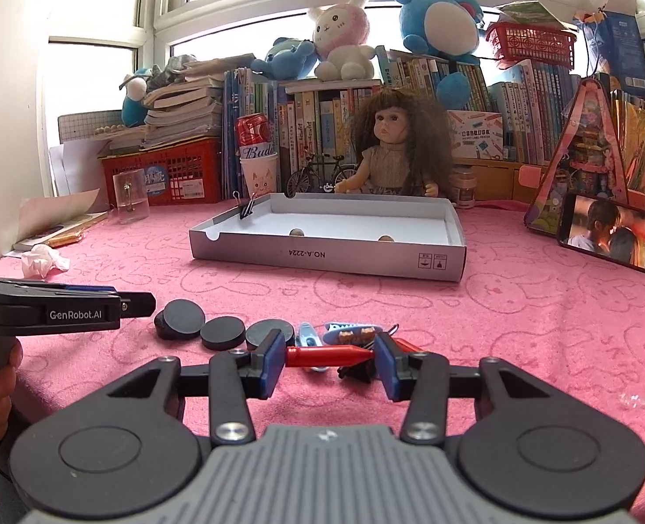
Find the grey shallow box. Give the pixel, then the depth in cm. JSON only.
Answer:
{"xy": [327, 256], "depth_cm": 32.0}

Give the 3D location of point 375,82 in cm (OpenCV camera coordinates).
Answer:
(10.7, -36.7, 59.5)

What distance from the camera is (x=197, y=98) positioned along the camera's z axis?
0.624 m

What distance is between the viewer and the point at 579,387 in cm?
14.6

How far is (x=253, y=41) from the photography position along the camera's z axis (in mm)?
789

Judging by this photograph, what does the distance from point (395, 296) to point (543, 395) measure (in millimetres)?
216

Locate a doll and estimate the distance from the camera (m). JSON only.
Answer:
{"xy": [394, 154], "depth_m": 0.545}

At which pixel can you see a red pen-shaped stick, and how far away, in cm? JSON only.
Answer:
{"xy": [327, 355], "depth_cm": 13.5}

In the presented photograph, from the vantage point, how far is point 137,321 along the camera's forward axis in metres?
0.246

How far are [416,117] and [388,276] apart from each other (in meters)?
0.325

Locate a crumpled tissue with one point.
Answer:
(42, 260)

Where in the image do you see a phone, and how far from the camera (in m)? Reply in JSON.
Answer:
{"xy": [609, 229], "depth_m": 0.313}

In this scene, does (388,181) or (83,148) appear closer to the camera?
(388,181)

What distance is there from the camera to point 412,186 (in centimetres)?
54.4

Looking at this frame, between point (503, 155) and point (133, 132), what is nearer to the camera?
point (503, 155)

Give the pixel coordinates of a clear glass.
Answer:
[131, 196]

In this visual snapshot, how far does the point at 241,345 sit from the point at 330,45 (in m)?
0.715

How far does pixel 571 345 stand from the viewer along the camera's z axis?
0.607 feet

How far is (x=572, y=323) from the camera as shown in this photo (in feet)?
0.681

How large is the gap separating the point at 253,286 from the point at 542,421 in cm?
27.5

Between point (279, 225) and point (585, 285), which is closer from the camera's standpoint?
point (585, 285)

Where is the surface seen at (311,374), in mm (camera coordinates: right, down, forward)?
(-7, 68, 191)

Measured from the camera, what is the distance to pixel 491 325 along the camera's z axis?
0.225 metres
